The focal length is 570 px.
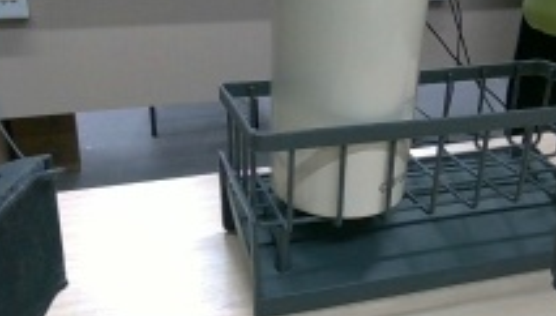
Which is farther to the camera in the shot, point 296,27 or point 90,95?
point 90,95

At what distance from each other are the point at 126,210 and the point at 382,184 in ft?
0.64

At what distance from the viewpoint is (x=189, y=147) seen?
218.7cm

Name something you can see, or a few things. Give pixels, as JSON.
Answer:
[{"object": "dark wire basket", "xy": [439, 103]}]

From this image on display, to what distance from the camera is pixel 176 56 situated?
155.0 cm

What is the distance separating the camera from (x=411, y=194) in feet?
1.11

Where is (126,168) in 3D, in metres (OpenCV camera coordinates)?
(-0.537, 0.036, 1.997)

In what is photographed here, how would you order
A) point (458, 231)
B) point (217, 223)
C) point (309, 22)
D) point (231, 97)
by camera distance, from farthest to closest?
point (217, 223) > point (458, 231) > point (231, 97) > point (309, 22)

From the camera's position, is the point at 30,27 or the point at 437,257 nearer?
the point at 437,257

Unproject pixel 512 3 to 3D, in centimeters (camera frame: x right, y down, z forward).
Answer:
(74.3, -48.9, 178.9)

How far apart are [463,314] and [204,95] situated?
4.530 feet

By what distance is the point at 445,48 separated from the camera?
1761 mm

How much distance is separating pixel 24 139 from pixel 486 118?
5.749ft

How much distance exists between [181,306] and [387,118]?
14.9 centimetres

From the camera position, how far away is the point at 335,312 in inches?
12.12

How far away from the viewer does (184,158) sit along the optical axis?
2.10 m

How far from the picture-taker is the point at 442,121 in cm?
28.5

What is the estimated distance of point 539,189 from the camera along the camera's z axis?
38.0 cm
